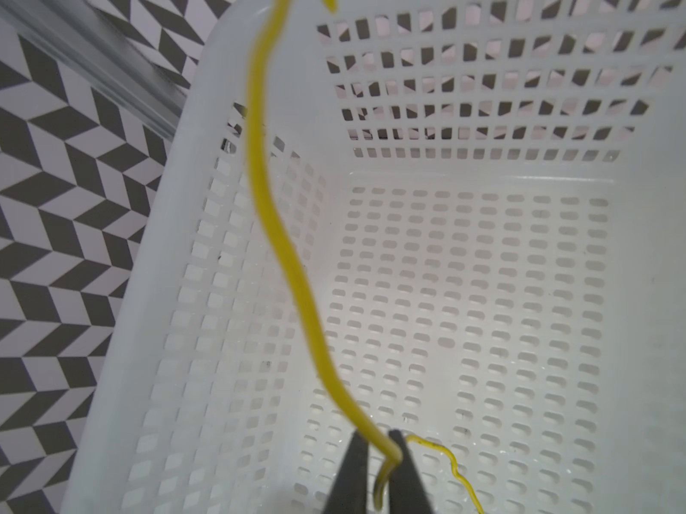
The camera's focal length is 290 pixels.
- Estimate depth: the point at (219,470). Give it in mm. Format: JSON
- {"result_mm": 169}
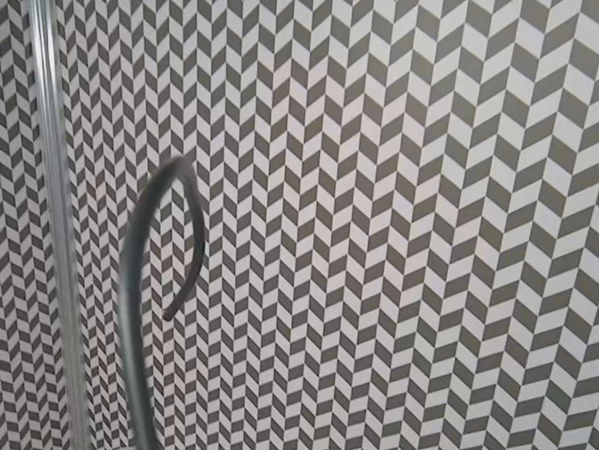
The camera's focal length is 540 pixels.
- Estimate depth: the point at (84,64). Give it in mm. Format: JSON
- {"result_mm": 882}
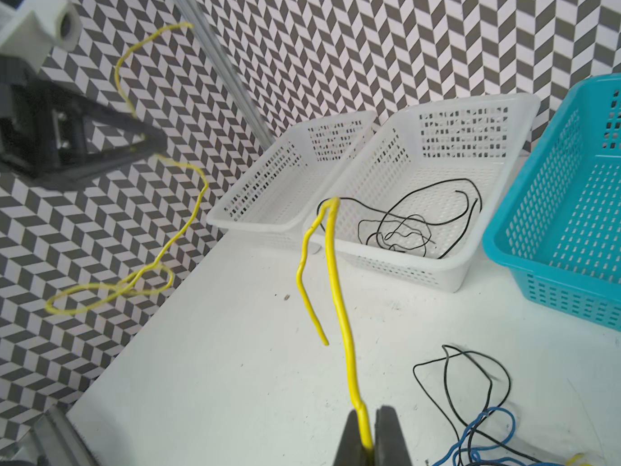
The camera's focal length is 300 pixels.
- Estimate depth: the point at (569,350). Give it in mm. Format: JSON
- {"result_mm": 275}
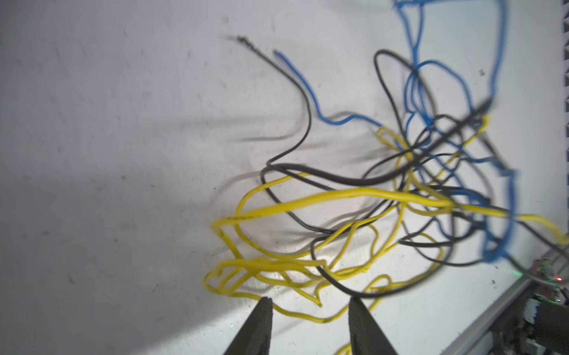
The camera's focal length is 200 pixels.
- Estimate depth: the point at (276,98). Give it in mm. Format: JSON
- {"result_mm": 130}
